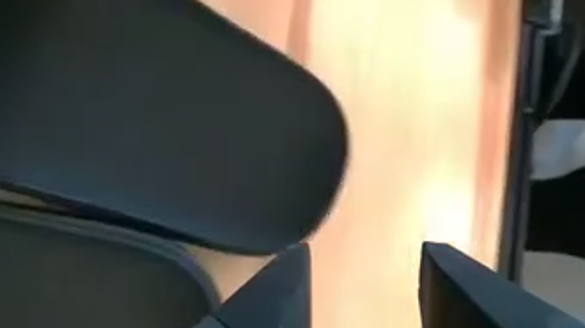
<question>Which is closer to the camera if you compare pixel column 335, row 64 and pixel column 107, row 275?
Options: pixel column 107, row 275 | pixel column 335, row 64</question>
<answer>pixel column 107, row 275</answer>
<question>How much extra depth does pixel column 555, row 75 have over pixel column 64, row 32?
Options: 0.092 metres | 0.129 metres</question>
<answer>0.129 metres</answer>
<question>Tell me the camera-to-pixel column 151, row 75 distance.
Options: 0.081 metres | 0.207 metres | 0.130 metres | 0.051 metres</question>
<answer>0.207 metres</answer>
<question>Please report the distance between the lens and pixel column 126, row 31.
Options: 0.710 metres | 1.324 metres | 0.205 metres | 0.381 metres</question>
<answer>0.205 metres</answer>
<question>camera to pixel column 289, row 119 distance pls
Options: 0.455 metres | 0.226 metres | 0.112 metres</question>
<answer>0.226 metres</answer>
